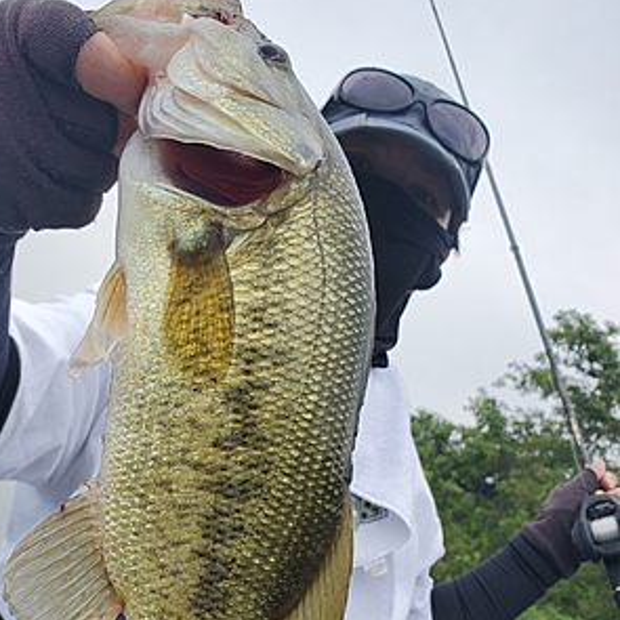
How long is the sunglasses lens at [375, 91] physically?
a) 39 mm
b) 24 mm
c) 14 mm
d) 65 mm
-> d
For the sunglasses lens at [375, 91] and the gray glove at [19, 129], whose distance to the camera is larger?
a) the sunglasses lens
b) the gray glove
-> a
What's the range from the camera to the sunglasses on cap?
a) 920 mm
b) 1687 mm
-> a
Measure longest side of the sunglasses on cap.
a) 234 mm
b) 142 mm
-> b
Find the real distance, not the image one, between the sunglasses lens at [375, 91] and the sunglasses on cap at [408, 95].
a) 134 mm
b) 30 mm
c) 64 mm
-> b
